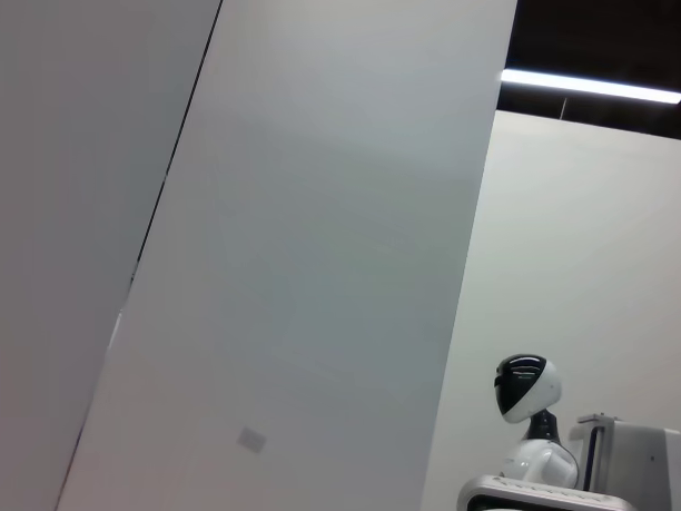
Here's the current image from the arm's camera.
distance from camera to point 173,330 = 827 millimetres
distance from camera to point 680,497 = 1788 millimetres
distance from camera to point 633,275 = 2789 millimetres
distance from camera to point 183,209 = 874 millimetres
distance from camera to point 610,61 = 3638 millimetres
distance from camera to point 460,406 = 2622 millimetres
